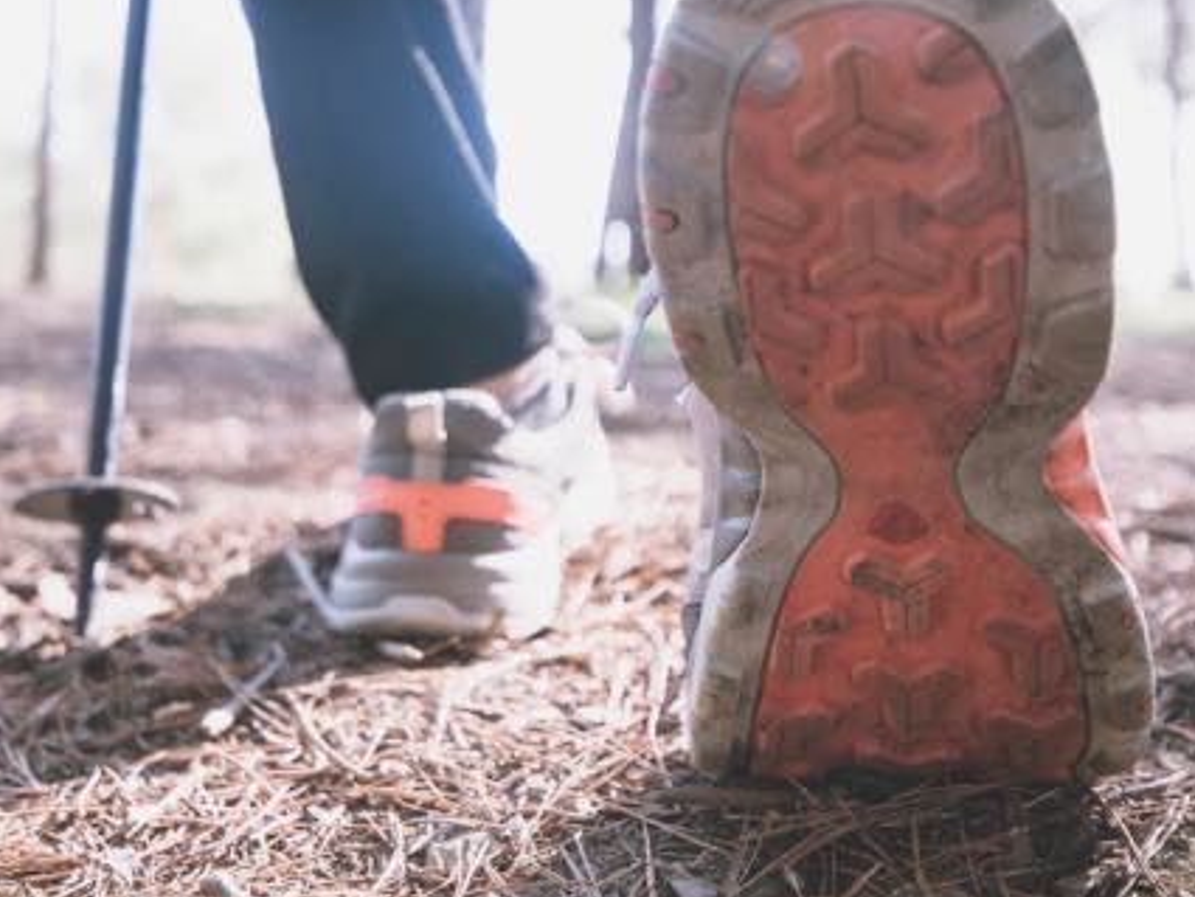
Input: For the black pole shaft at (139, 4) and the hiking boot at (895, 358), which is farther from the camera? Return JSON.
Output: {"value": "black pole shaft"}
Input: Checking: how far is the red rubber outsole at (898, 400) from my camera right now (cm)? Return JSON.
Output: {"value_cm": 35.8}
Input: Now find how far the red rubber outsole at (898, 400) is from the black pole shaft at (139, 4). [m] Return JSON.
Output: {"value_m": 0.374}
